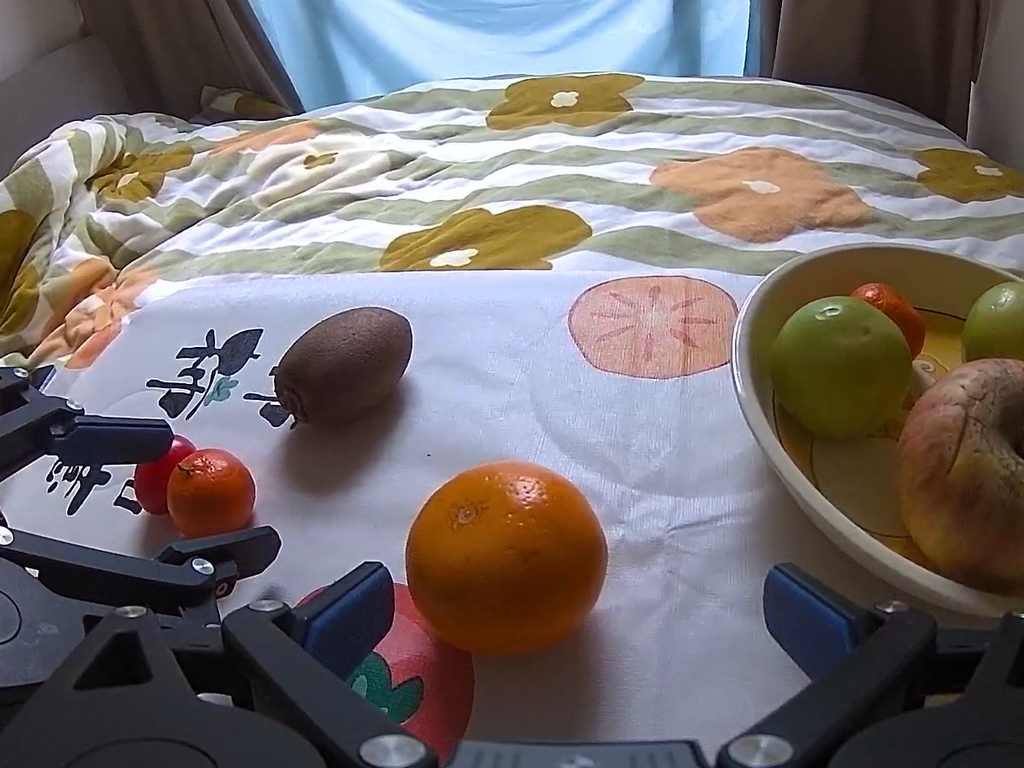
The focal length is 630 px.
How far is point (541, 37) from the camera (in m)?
1.309
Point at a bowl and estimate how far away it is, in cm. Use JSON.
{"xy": [842, 483], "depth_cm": 20.8}
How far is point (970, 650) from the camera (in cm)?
7.4
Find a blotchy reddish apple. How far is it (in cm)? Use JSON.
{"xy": [1001, 460], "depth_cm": 14.0}
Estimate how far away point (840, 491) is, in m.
0.206
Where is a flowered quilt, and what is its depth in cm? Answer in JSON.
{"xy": [544, 172], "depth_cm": 82.4}
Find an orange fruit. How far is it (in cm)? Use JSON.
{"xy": [506, 548], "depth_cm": 15.8}
